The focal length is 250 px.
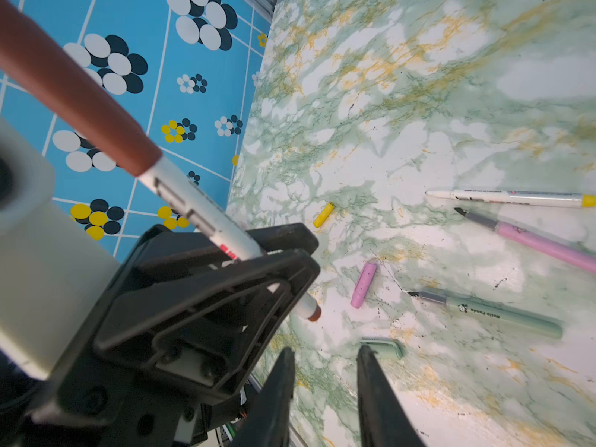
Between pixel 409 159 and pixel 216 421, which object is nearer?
pixel 216 421

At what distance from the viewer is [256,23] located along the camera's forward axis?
0.63 meters

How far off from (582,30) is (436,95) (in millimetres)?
120

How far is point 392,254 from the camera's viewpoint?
28.9 cm

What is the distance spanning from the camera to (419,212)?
0.27 meters

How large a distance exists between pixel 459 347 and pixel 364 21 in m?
0.43

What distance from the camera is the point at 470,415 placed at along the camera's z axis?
0.705 ft

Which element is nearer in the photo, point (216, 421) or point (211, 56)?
point (216, 421)

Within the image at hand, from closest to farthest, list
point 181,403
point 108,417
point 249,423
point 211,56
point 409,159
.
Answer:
point 249,423, point 108,417, point 181,403, point 409,159, point 211,56

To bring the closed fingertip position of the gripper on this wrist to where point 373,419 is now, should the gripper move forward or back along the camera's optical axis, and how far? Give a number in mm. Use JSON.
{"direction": "back", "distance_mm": 32}

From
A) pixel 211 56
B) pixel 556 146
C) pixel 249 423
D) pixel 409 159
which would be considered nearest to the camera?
pixel 249 423

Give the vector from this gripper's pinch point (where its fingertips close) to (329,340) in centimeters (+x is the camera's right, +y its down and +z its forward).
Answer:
(3.6, 9.9, 24.2)

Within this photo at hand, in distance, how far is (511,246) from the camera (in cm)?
20.9

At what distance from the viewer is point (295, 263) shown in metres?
0.10

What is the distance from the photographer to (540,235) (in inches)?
7.51

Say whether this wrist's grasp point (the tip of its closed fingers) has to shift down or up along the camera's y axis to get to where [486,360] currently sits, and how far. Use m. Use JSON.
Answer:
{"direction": "down", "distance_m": 0.065}

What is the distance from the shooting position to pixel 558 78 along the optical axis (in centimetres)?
19.9

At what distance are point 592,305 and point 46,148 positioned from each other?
0.73m

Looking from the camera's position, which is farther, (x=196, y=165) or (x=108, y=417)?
(x=196, y=165)

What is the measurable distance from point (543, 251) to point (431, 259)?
3.53 inches

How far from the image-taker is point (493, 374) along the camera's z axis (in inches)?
8.13

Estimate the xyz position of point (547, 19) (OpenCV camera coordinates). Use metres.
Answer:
(0.232, -0.177, 0.210)

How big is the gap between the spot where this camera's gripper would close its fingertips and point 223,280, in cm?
4.6

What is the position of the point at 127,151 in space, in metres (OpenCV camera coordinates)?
(-0.045, -0.018, 0.070)

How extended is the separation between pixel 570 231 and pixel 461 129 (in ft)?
0.42

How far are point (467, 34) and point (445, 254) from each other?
23.0cm

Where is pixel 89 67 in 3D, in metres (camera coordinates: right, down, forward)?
(-0.363, -0.255, 0.464)
